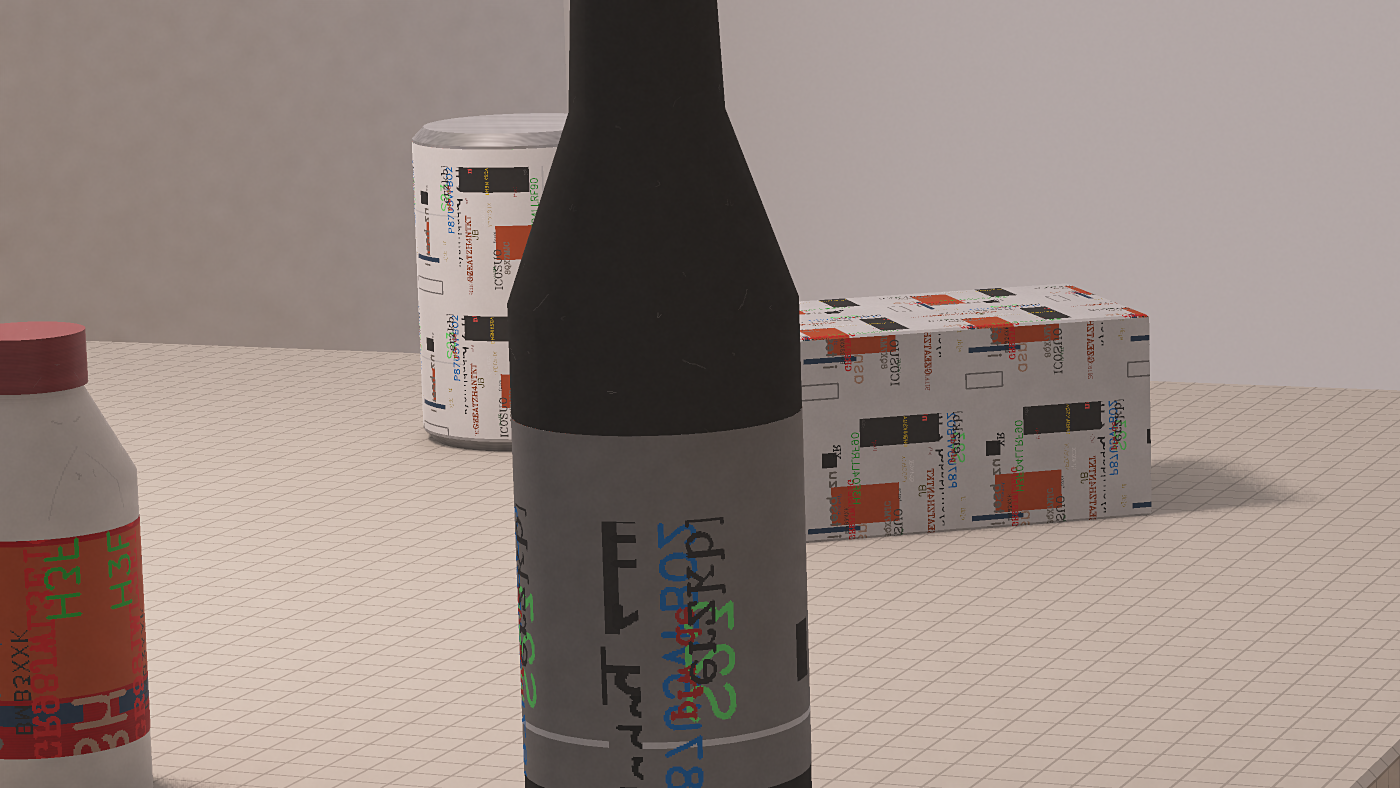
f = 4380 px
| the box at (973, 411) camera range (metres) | 1.35 |
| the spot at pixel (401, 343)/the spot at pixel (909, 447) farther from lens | spot at pixel (401, 343) |
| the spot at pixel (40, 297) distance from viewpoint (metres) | 5.42 |
